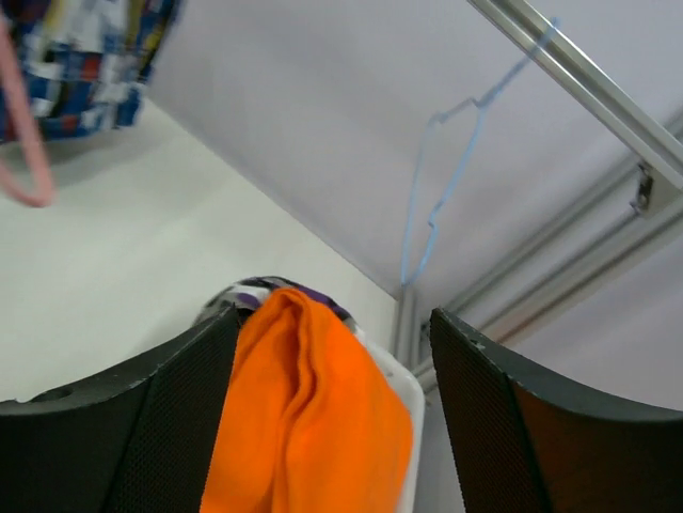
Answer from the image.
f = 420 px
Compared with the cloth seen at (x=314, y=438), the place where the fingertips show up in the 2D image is higher.
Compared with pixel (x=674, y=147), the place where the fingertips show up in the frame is lower.
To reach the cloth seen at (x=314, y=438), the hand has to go left.
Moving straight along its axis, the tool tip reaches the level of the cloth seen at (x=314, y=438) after 2.8 cm.
